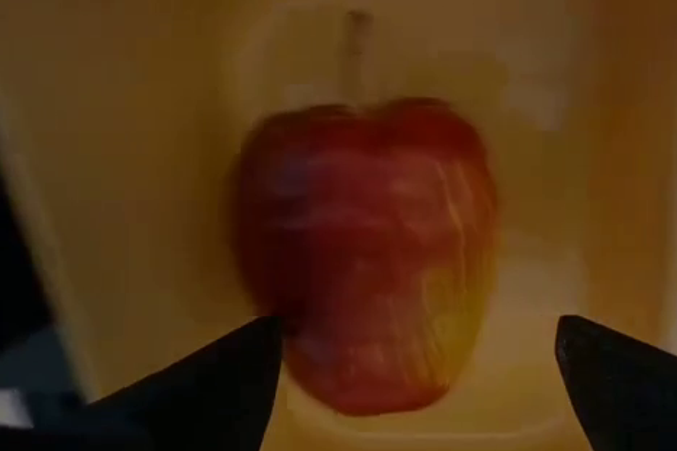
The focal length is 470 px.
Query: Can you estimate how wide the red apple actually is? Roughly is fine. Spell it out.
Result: sixty-two millimetres
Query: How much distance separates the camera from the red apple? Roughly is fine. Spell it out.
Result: ninety-nine millimetres
